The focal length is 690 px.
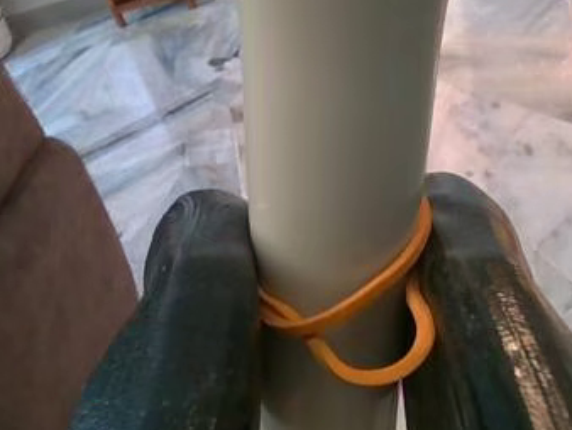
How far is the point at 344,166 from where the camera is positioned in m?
0.07

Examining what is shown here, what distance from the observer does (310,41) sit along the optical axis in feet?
0.21

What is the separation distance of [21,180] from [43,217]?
0.05m

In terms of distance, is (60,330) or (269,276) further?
(60,330)

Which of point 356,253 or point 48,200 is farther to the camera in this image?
point 48,200

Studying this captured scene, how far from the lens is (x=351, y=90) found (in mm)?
65

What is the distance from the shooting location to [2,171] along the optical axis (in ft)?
2.70

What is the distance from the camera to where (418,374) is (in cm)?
7.2

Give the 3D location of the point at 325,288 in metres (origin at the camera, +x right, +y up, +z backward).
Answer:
(0.004, -0.008, -0.077)

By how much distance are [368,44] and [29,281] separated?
2.690 ft

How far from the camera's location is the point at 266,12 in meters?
0.06

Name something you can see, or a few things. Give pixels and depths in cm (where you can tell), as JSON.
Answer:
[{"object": "orange rubber band", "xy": [346, 319]}, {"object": "cream plastic handle", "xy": [346, 115], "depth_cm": 6.7}]

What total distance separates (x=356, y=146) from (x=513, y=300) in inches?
0.82

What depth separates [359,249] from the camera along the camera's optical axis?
0.07m

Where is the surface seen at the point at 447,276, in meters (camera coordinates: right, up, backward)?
(0.016, -0.006, -0.070)

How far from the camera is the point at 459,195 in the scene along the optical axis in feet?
0.27
